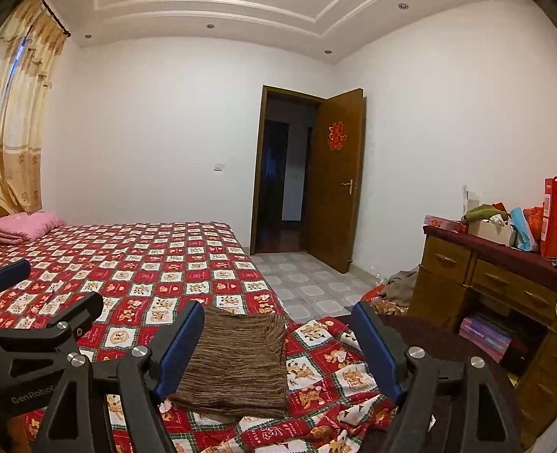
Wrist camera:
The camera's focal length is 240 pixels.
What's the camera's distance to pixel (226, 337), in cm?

Roughly 43 cm.

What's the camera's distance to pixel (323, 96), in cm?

Roughly 283 cm.

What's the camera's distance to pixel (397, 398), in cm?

Roughly 6 cm.

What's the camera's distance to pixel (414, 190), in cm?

Roughly 171 cm.

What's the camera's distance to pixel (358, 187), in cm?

Roughly 237 cm.

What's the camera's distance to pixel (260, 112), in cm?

Roughly 256 cm.

